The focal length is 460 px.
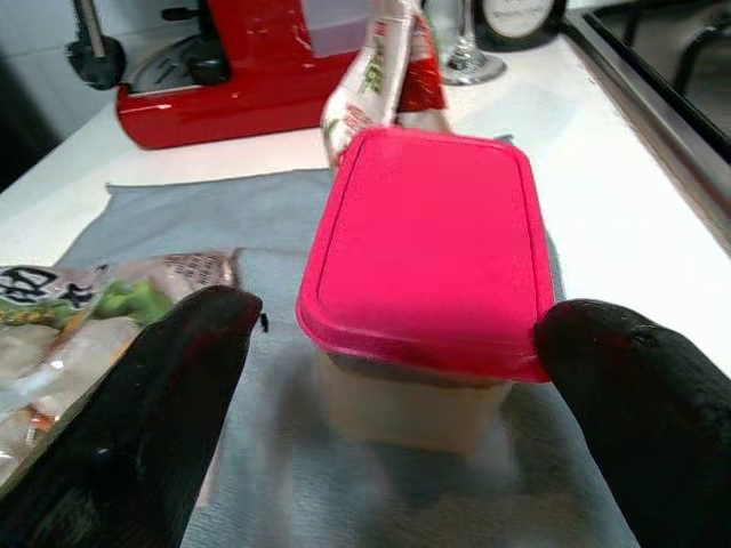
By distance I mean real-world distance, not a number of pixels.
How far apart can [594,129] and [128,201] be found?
0.31 meters

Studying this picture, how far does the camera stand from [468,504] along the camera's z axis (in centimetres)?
12.7

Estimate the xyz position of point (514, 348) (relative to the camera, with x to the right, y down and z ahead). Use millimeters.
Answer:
(33, 18, 100)

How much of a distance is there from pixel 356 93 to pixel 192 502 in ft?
0.64

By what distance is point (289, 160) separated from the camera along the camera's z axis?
33.1cm

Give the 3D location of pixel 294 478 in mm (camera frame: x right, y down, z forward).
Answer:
(-21, 65, 140)

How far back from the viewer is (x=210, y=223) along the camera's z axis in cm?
27.2

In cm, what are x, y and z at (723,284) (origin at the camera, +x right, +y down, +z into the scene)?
(14.0, 0.7, 17.7)

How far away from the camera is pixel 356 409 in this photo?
0.456ft

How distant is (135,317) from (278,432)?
7.3cm

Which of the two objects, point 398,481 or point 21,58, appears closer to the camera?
point 398,481

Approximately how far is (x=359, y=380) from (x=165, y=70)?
400 mm

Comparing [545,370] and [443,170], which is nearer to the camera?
[545,370]

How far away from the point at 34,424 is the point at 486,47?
1.399 ft

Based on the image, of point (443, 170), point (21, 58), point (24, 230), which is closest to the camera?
point (443, 170)

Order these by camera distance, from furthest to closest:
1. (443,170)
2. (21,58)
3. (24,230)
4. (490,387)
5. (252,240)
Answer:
1. (21,58)
2. (24,230)
3. (252,240)
4. (443,170)
5. (490,387)

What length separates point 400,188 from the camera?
137mm

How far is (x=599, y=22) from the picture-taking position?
0.40 m

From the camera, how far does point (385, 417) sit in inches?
5.34

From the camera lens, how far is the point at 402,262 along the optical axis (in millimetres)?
116

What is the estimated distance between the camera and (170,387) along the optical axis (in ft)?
0.21

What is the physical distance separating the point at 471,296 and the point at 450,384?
0.02 metres

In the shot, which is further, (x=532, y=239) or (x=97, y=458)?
(x=532, y=239)
